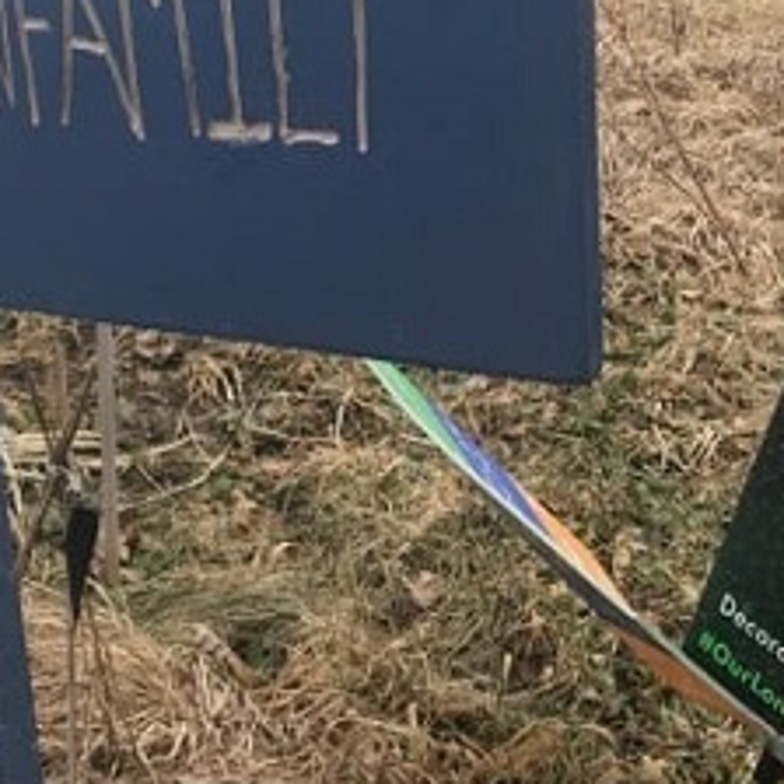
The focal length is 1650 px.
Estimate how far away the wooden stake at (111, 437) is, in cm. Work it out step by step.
Edge pixels: (106, 323), (111, 582)
Physical size ≈ 37.2 cm
Size in pixels = √((111 - 106)² + (582 - 323)²) = 259 px
Depth = focal length × physical size / size in pixels = 1650 × 37.2 / 259 = 237.0 cm
